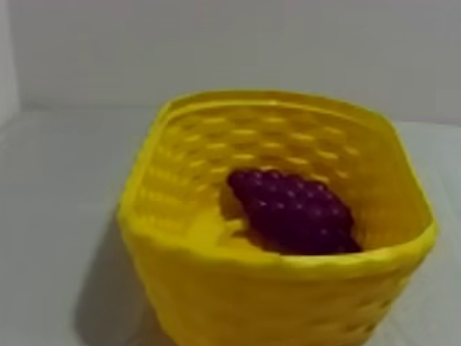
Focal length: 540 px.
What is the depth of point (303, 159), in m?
0.475
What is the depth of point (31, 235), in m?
0.463
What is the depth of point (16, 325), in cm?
37.3
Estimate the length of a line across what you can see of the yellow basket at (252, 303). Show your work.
True size ≈ 18.1 cm
Edges: (126, 242), (432, 213)
Size in the image = √((432 − 126)² + (242 − 213)²) = 307 px
